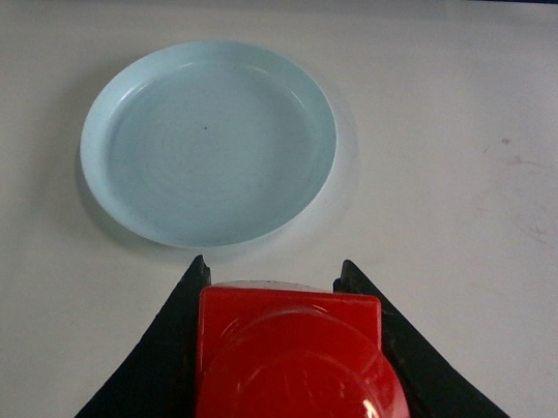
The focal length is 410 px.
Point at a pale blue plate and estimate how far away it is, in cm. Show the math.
Pixel: (209, 140)
Opposite edges: (80, 145), (335, 145)
Apparent span = 335 − 80 = 255 px
Physical span ≈ 18.2 cm
Depth = focal length × physical span ÷ apparent span = 410 × 18.2 ÷ 255 = 29.3 cm
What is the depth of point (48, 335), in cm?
24.3
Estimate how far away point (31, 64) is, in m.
0.361
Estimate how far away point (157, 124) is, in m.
0.319
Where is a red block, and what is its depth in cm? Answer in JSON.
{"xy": [295, 350], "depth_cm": 6.3}
